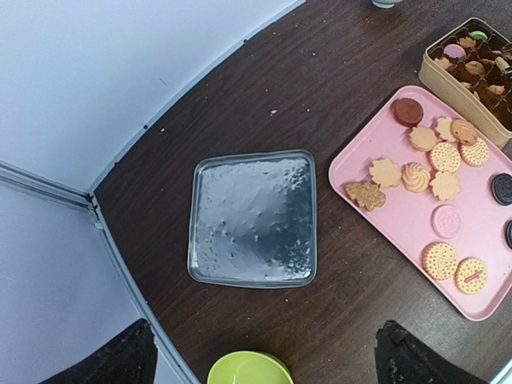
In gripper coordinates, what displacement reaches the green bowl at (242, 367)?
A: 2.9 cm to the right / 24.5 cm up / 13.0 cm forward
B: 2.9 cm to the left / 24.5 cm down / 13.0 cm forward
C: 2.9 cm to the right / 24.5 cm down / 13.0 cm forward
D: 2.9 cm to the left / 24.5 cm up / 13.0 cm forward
B

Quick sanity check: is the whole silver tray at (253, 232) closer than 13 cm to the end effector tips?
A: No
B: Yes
A

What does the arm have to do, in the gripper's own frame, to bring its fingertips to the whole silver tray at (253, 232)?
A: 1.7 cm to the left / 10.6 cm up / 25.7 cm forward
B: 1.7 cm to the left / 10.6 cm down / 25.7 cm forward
B

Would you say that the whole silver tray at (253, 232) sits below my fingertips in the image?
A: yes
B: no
B

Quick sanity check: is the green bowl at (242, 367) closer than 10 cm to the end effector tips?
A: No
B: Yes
A

